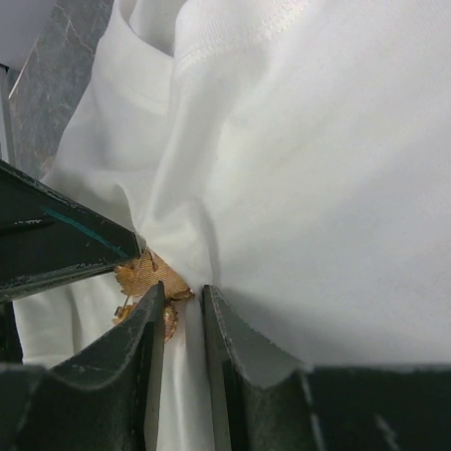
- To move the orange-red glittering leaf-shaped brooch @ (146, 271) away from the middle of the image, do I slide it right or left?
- Left.
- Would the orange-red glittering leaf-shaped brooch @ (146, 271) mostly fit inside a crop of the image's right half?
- No.
